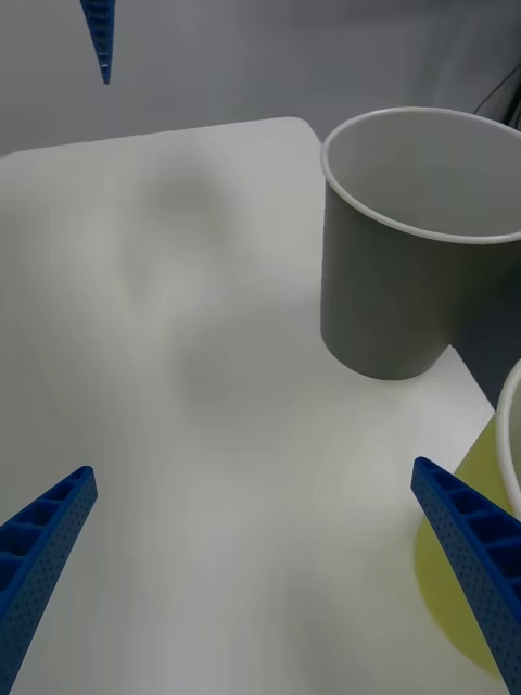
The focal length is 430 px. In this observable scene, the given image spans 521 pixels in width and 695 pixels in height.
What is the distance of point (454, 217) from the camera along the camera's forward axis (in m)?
0.48

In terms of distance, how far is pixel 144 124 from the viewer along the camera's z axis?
1.65m

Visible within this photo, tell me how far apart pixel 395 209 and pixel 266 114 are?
4.927 ft

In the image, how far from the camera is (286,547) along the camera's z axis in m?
0.40

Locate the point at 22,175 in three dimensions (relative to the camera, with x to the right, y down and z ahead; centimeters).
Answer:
(-41.9, -31.6, 75.7)

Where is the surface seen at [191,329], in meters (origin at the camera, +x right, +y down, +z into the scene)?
(-0.083, -0.028, 0.553)

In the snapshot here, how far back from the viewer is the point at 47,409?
18.84 inches

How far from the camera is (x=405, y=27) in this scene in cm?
163.8

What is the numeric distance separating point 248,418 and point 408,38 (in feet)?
6.18

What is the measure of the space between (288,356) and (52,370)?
28.5cm

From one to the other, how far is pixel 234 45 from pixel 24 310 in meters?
1.44

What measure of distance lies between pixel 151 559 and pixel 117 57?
164.8cm

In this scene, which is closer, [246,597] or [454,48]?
[246,597]

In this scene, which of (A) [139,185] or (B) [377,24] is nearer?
(A) [139,185]

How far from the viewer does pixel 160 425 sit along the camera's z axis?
18.59 inches

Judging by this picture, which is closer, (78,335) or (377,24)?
(78,335)

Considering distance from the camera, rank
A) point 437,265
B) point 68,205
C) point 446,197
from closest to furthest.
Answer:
point 437,265 < point 446,197 < point 68,205

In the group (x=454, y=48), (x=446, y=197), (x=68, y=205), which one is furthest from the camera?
(x=454, y=48)

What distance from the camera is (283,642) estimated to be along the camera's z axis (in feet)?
1.16

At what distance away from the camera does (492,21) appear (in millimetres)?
1710

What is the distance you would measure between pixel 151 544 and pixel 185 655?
9.4 centimetres

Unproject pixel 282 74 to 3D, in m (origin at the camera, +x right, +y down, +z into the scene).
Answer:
(0.105, -1.083, 1.652)

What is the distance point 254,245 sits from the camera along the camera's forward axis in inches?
25.60
